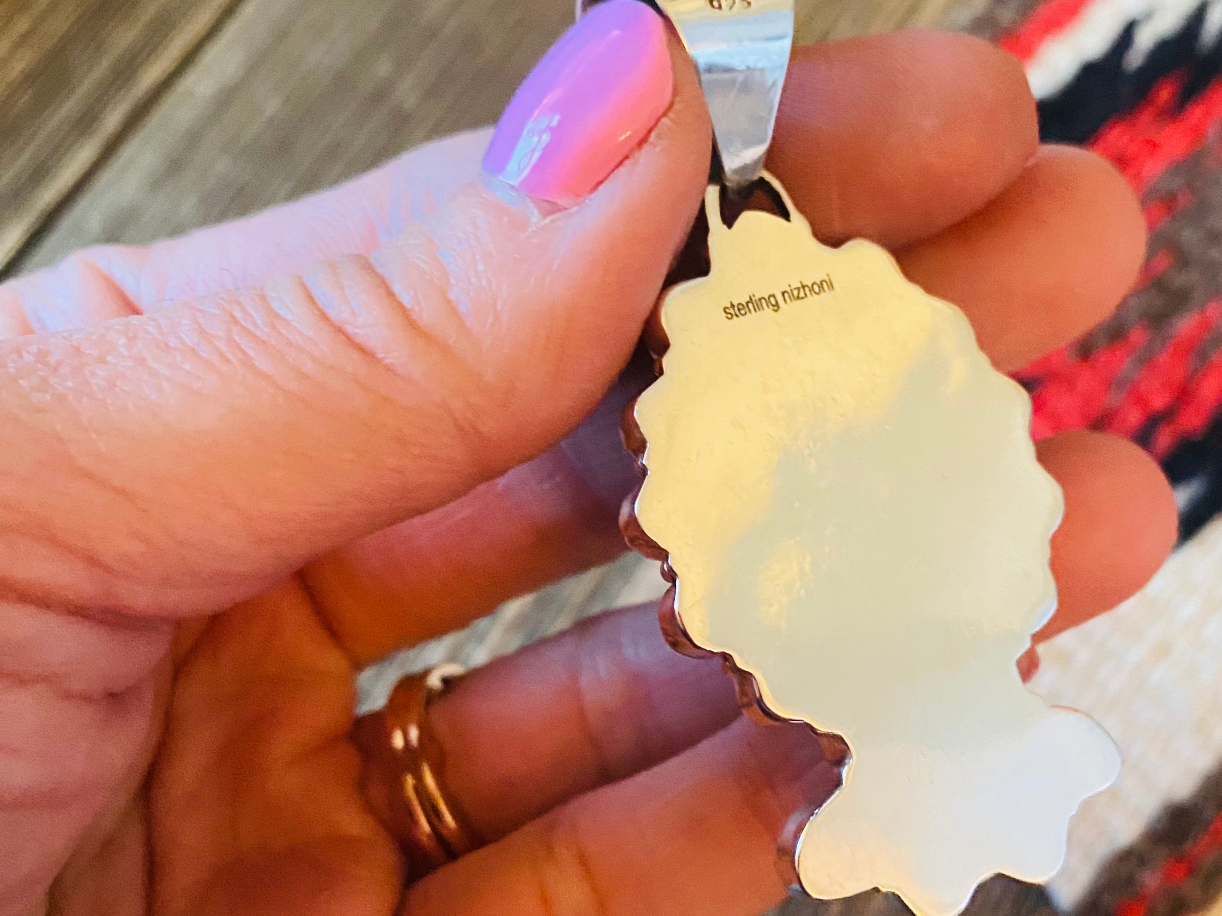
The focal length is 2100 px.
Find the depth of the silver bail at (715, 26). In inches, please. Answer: About 5.8in.
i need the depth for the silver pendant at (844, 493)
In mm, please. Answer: It's 149mm away.
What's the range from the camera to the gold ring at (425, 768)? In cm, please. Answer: 17.4cm, roughly.
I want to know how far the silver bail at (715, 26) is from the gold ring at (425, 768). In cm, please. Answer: It comes to 6.6cm.
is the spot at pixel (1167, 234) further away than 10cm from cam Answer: Yes.
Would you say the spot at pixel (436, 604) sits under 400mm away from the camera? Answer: Yes.
